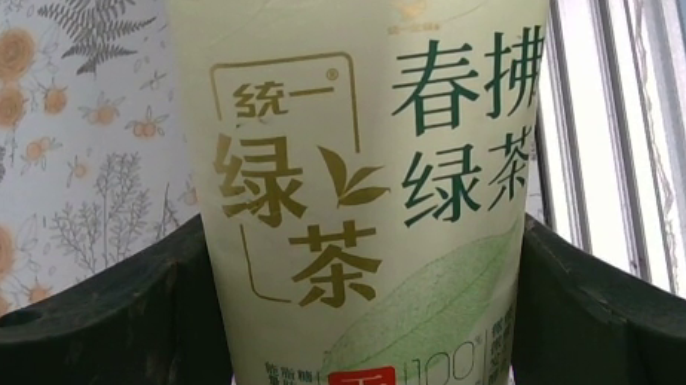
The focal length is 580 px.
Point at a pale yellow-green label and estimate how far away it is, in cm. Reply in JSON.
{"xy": [360, 110], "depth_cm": 8.4}
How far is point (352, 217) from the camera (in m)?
0.089
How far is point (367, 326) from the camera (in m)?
0.096
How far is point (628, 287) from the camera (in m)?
0.087
